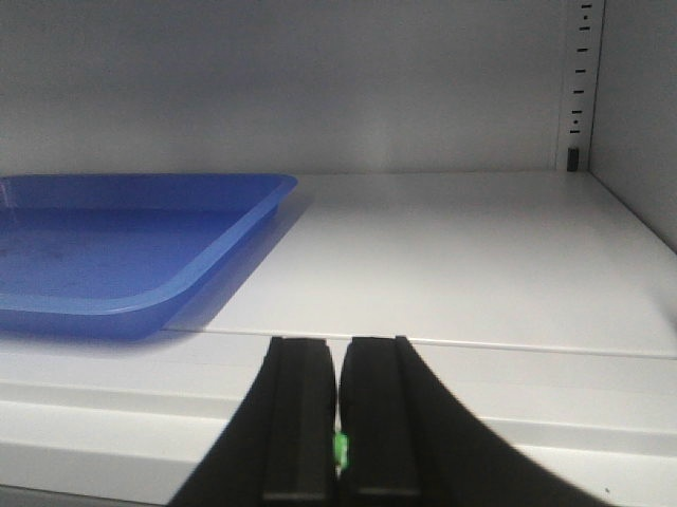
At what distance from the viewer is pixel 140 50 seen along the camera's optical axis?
2.008 ft

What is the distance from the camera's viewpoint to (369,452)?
0.082 metres

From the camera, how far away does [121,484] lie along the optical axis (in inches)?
8.20

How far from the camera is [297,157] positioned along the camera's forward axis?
2.025 feet

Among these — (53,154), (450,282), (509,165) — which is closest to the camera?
(450,282)

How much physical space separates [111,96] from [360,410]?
2.104 ft

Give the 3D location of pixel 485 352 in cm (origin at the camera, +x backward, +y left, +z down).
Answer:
(-24.7, -6.9, 5.6)

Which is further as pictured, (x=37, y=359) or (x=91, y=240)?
(x=91, y=240)

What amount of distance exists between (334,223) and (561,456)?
0.910 feet

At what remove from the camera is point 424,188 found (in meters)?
0.529

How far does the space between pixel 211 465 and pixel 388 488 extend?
0.025 meters

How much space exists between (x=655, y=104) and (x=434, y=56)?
234 millimetres

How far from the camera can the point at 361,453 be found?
82mm

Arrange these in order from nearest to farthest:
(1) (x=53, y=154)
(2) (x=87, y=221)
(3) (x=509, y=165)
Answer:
(2) (x=87, y=221) < (3) (x=509, y=165) < (1) (x=53, y=154)

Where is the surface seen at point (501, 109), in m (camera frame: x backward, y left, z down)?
(-0.558, -0.174, -0.133)

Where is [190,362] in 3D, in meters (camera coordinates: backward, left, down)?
(-0.252, 0.070, 0.062)

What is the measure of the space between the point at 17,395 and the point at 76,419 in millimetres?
37

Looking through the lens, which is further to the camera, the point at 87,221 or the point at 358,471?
the point at 87,221

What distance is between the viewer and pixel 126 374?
0.798ft

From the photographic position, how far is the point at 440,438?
0.078 m

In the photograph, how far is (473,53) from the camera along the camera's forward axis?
1.793ft

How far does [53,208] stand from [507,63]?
47.7 cm

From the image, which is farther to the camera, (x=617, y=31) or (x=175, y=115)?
(x=175, y=115)
